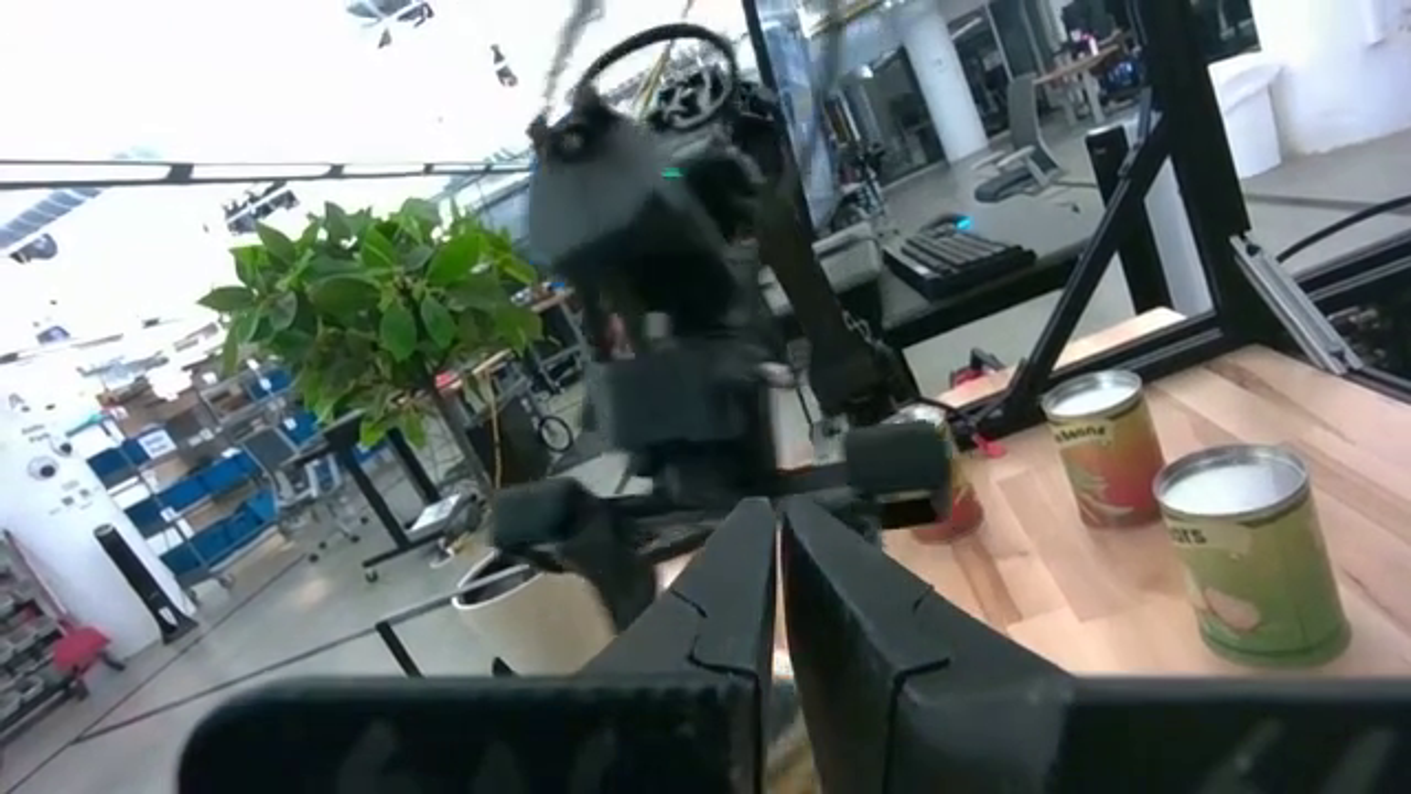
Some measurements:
Prompt: The can located at (1231,492), length end to end, in inches?
Response: It's about 4.5 inches long.

Prompt: Tell me the distance between the camera and the green plant. Give it in inches.
Response: It's roughly 19.4 inches from the lens.

